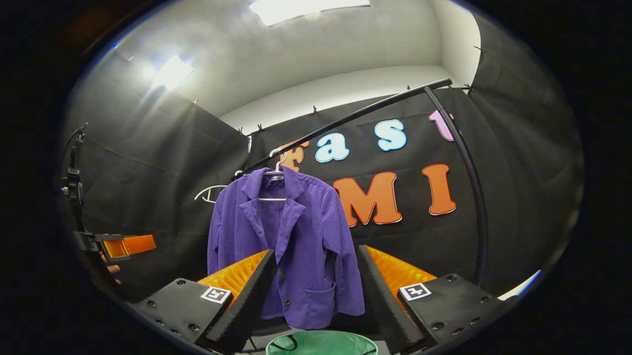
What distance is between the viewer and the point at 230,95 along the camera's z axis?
2.271m

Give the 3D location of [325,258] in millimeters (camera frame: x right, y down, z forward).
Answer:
(28, 266, 453)

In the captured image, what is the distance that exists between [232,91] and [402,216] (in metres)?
2.874

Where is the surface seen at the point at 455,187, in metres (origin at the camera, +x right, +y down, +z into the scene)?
(0.781, 0.066, 0.742)

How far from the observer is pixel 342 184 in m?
1.045

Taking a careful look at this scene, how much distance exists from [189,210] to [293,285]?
78.3 cm

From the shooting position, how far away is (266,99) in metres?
2.436

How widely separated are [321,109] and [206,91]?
207.7 centimetres

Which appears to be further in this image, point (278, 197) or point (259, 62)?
point (259, 62)

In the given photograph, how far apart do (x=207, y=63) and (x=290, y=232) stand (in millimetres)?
2548

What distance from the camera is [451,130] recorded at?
0.937 feet

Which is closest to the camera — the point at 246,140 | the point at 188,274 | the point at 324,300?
the point at 324,300

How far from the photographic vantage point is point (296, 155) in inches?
50.75

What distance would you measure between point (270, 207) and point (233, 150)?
1032mm

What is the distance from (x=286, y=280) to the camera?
458 millimetres

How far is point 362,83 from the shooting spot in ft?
6.016

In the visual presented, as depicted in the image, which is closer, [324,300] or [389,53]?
[324,300]

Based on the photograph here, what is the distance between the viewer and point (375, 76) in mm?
1799

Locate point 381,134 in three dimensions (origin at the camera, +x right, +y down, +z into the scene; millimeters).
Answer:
(426, -321, 1044)

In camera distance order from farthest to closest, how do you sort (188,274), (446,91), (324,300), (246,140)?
(246,140) > (446,91) > (188,274) > (324,300)

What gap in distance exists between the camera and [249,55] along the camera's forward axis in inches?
60.67

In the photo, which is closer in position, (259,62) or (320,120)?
(320,120)

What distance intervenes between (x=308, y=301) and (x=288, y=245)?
0.240m
